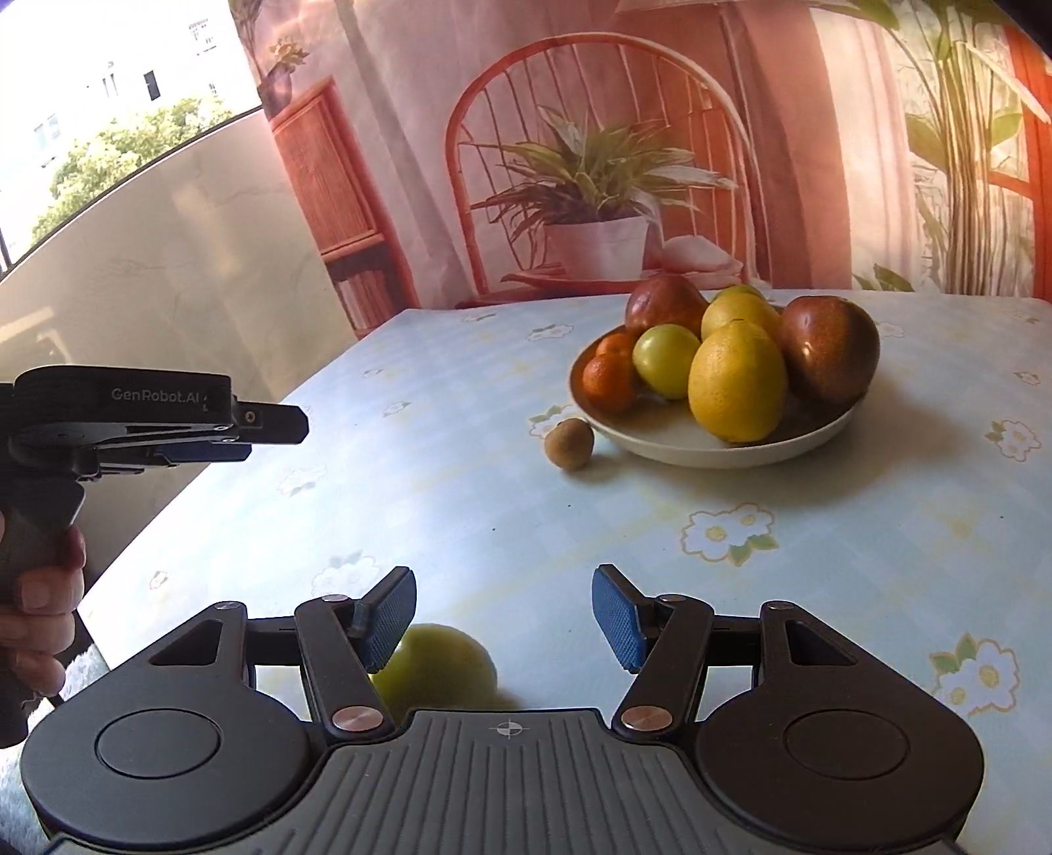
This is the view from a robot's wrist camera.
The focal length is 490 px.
Is the strip of image to the left of the yellow lemon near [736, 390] narrower than the strip to its right?
A. no B. yes
A
Before grasping, the arm should get the yellow lemon into the image centre. Should the camera yaw right or left?
A. left B. right
B
